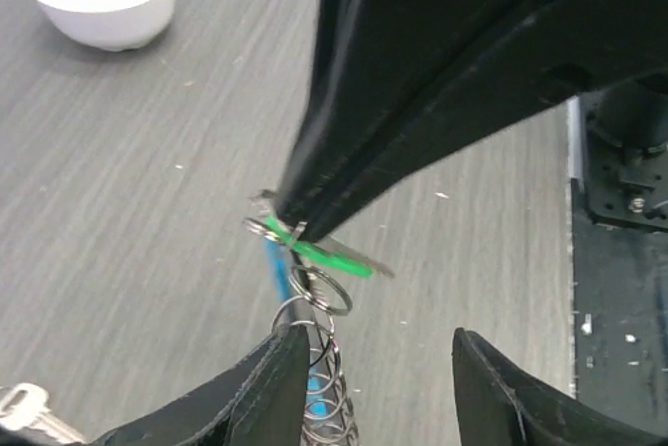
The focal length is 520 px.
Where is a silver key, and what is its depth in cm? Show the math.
Position in the image: (21, 409)
Opposite edges: (32, 429), (42, 389)
Size in the image = √((42 - 32)² + (429 - 389)²) = 41 px
Physical size ≈ 2.1 cm
Distance = focal length · physical size / size in the image = 520 · 2.1 / 41 = 26.6 cm
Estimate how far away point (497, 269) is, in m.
0.35
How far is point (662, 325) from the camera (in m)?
0.34
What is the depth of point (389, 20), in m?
0.08
